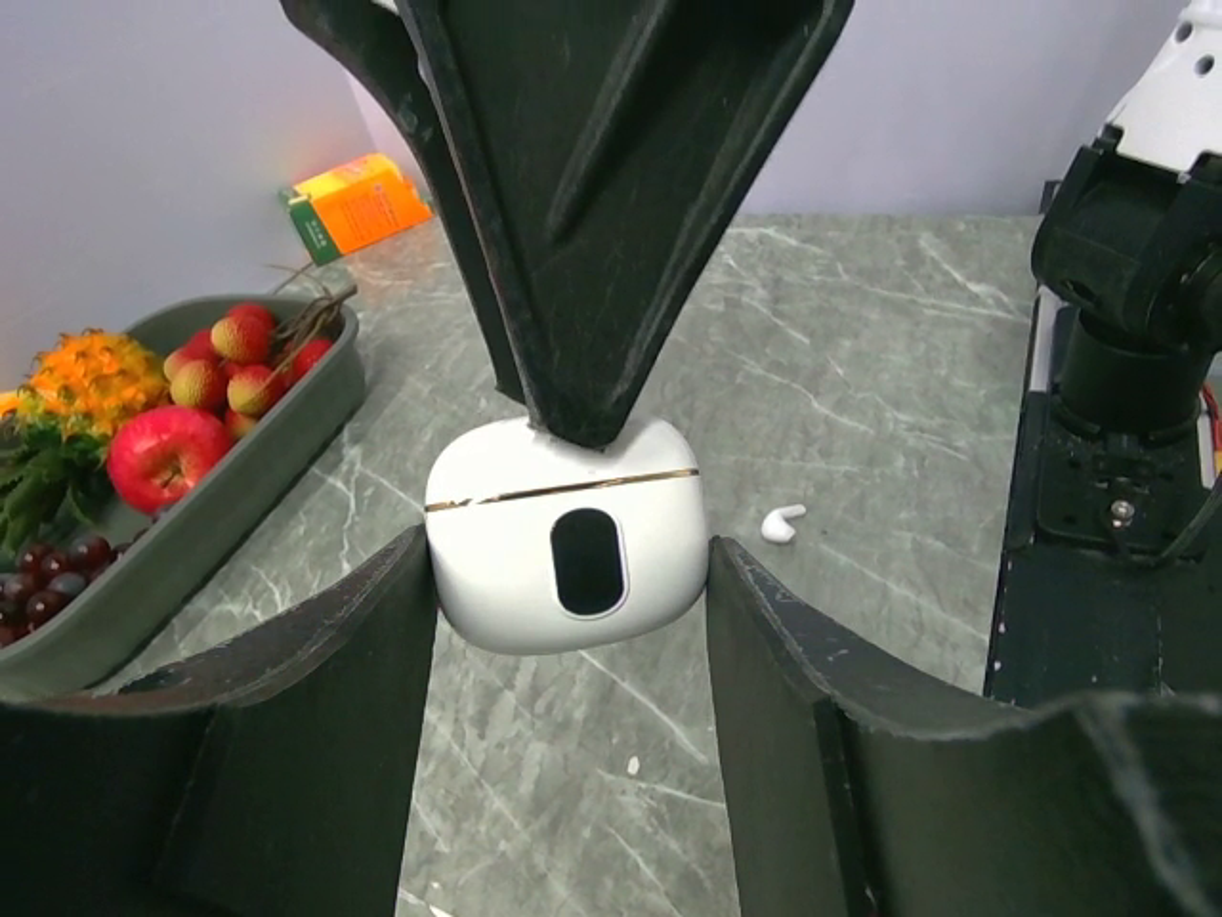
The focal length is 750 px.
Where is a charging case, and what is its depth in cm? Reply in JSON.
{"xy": [566, 545], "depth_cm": 13.2}
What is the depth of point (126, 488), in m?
0.490
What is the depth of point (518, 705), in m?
0.367
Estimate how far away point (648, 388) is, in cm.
52.8
